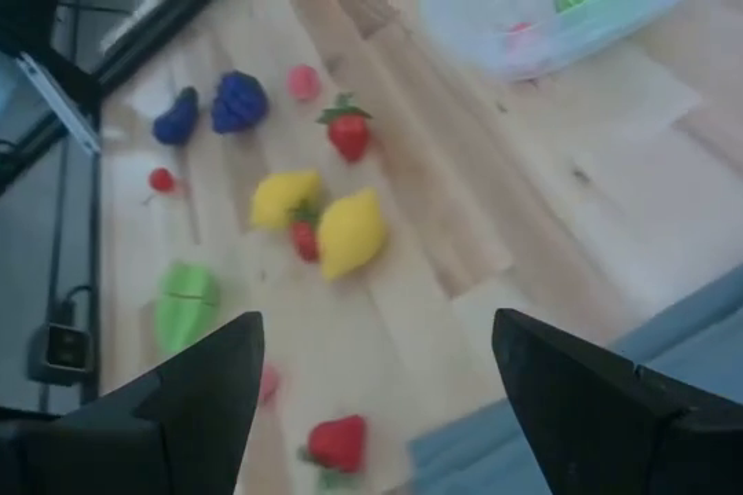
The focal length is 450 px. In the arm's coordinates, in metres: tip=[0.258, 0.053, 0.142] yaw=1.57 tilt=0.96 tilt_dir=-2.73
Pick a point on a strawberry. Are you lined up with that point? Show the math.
Strawberry: pixel (343, 117)
Where the gripper would land if it went straight down: (511, 411)
Offset right in the picture ≈ -0.080 m
Offset up in the picture ≈ 0.215 m
Picture right, in the arm's axes = (cos(yaw), sin(yaw)) = (cos(1.57), sin(1.57)) = (0.001, 1.000)
Picture up, in the arm's axes = (-sin(yaw), cos(yaw)) = (-1.000, 0.001)
Move = offset right × picture right + offset up × picture up = -0.080 × (0.001, 1.000) + 0.215 × (-1.000, 0.001) = (-0.215, -0.080) m
Goal = tip + move = (0.258, 0.053) + (-0.215, -0.080) = (0.043, -0.027) m
Distance to move = √((-0.215)² + (-0.080)²) = 0.229 m
Lined up (within 0.02 m)? 0.229 ≥ 0.02, so no
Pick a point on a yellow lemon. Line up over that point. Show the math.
Yellow lemon: pixel (352, 231)
Where the gripper would land if it went straight down: (511, 411)
Offset right in the picture ≈ -0.071 m
Offset up in the picture ≈ 0.109 m
Picture right, in the arm's axes = (cos(yaw), sin(yaw)) = (cos(1.57), sin(1.57)) = (0.001, 1.000)
Picture up, in the arm's axes = (-sin(yaw), cos(yaw)) = (-1.000, 0.001)
Move = offset right × picture right + offset up × picture up = -0.071 × (0.001, 1.000) + 0.109 × (-1.000, 0.001) = (-0.109, -0.071) m
Goal = tip + move = (0.258, 0.053) + (-0.109, -0.071) = (0.149, -0.018) m
Distance to move = √((-0.109)² + (-0.071)²) = 0.130 m
Lined up already (within 0.02 m)? 0.130 ≥ 0.02, so no
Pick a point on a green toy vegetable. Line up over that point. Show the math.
Green toy vegetable: pixel (187, 304)
Where the gripper would land if it went straight down: (511, 411)
Offset right in the picture ≈ -0.220 m
Offset up in the picture ≈ 0.090 m
Picture right, in the arm's axes = (cos(yaw), sin(yaw)) = (cos(1.57), sin(1.57)) = (0.001, 1.000)
Picture up, in the arm's axes = (-sin(yaw), cos(yaw)) = (-1.000, 0.001)
Move = offset right × picture right + offset up × picture up = -0.220 × (0.001, 1.000) + 0.090 × (-1.000, 0.001) = (-0.090, -0.220) m
Goal = tip + move = (0.258, 0.053) + (-0.090, -0.220) = (0.168, -0.167) m
Distance to move = √((-0.090)² + (-0.220)²) = 0.238 m
Lined up already (within 0.02 m)? 0.238 ≥ 0.02, so no
